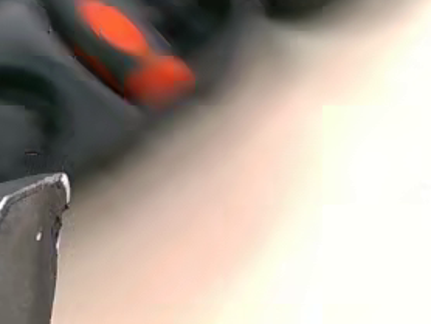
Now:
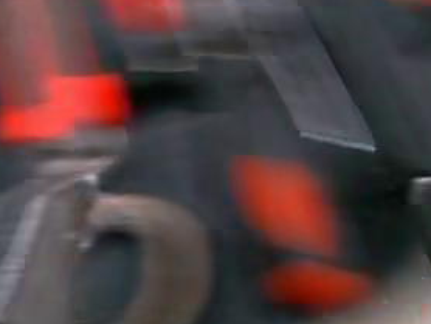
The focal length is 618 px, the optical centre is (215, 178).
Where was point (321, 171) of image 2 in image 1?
[129, 6]
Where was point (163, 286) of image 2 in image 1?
[26, 123]
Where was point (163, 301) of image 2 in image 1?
[30, 133]
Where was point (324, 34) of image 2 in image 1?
out of view
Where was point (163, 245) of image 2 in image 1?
[15, 95]
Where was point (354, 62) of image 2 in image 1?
out of view
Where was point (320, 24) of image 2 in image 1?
out of view
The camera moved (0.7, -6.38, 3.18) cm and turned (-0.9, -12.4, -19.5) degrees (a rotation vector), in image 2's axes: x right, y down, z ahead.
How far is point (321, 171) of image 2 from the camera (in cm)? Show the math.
In image 1: (129, 6)
Lens distortion: small
With the camera's turn undone = (129, 6) rotated by (0.9, 12.4, 19.5) degrees = (325, -1)
Shift in y = -1 − 171 = -172 px
Pixels from centre = -1 − 178 = -179 px
Depth = (focal length × move down − pixels from centre × move ahead) ÷ shift = (618 × (-6.38) − (-179) × 3.18) ÷ (-172) = (-3942.84 − (-569.22)) ÷ (-172) = -3373.62 ÷ (-172) = 19.6 cm
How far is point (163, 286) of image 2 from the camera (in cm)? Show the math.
In image 1: (26, 123)
Lens distortion: small
With the camera's turn undone = (26, 123) rotated by (0.9, 12.4, 19.5) degrees = (192, 80)
Shift in y = 80 − 286 = -206 px
Pixels from centre = 80 − 178 = -98 px
Depth = (focal length × move down − pixels from centre × move ahead) ÷ shift = (618 × (-6.38) − (-98) × 3.18) ÷ (-206) = (-3942.84 − (-311.64)) ÷ (-206) = -3631.2 ÷ (-206) = 17.6 cm
